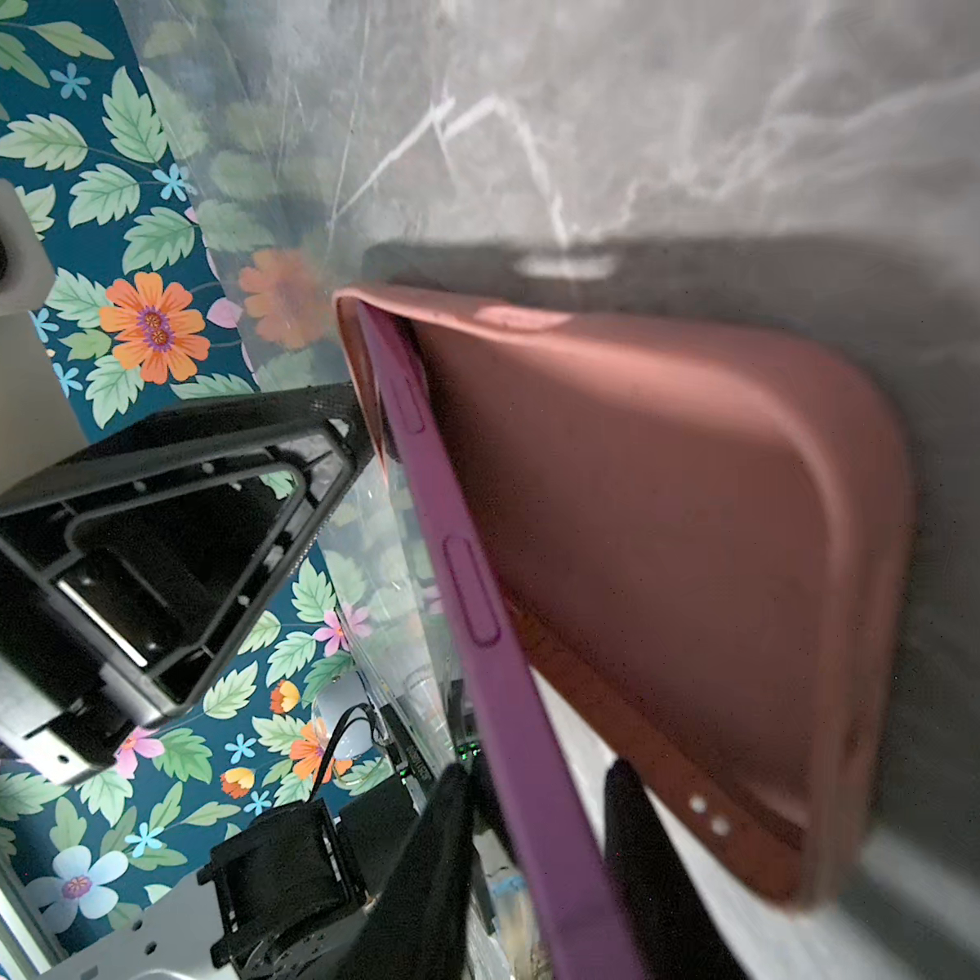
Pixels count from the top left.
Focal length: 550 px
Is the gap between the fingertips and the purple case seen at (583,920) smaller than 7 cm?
Yes.

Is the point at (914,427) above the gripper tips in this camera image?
Yes.

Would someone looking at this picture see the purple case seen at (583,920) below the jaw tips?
Yes.

